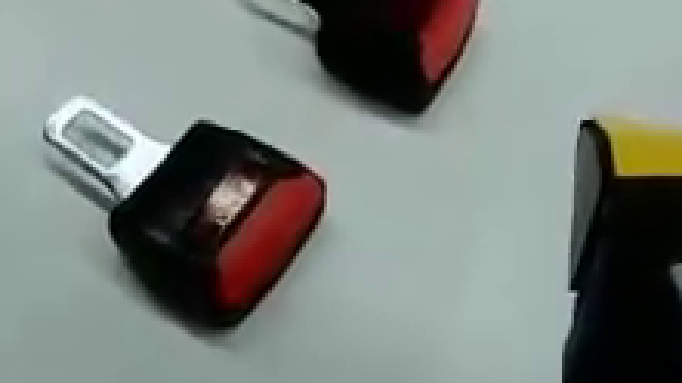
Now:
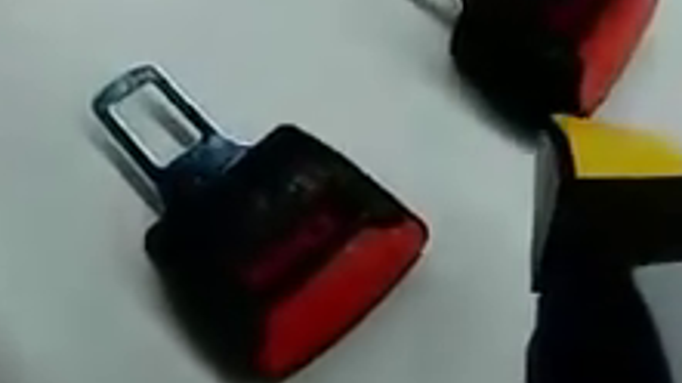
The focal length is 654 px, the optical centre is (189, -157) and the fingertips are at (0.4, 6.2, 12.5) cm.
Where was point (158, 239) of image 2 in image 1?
[115, 222]
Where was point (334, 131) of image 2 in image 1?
[236, 128]
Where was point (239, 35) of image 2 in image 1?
[147, 67]
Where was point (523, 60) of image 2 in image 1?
[375, 57]
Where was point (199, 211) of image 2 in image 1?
[143, 198]
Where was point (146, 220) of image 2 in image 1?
[102, 216]
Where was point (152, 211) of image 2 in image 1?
[104, 209]
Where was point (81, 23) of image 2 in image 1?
[17, 76]
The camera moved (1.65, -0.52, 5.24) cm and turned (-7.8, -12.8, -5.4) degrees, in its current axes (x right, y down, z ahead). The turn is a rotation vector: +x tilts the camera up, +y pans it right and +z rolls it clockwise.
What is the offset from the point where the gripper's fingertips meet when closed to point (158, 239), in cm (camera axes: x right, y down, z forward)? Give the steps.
Same point in image 1: (115, 222)
Lens distortion: large, but it mostly cancels out here
With the camera's turn undone = (115, 222) rotated by (7.8, 12.8, 5.4) degrees = (233, 108)
Shift in y = 108 − 239 = -131 px
Pixels from centre = 108 − (-157) = 265 px
Depth = (focal length × move down − pixels from centre × move ahead) ÷ shift = (654 × (-0.52) − 265 × 5.24) ÷ (-131) = (-340.08 − 1388.6) ÷ (-131) = -1728.68 ÷ (-131) = 13.2 cm
Right of the camera ≈ -0.7 cm
Down from the camera ≈ 9.2 cm
From the fingertips = (right, down, depth) − fingertips = (-0.7, 9.2, 13.2) − (0.4, 6.2, 12.5) = (-1.1, 3.0, 0.7) cm
Would closing now pinch that exact spot? no
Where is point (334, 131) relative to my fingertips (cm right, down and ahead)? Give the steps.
Same point in image 1: (236, 128)
Lens distortion: large, but it mostly cancels out here
With the camera's turn undone = (236, 128) rotated by (7.8, 12.8, 5.4) degrees = (358, 45)
Shift in y = 45 − 131 = -86 px
Pixels from centre = 45 − (-157) = 202 px
Depth = (focal length × move down − pixels from centre × move ahead) ÷ shift = (654 × (-0.52) − 202 × 5.24) ÷ (-86) = (-340.08 − 1058.48) ÷ (-86) = -1398.56 ÷ (-86) = 16.3 cm
Right of the camera ≈ 4.0 cm
Down from the camera ≈ 7.9 cm
From the fingertips = (right, down, depth) − fingertips = (4.0, 7.9, 16.3) − (0.4, 6.2, 12.5) = (3.6, 1.7, 3.8) cm
Would closing now pinch that exact spot? no
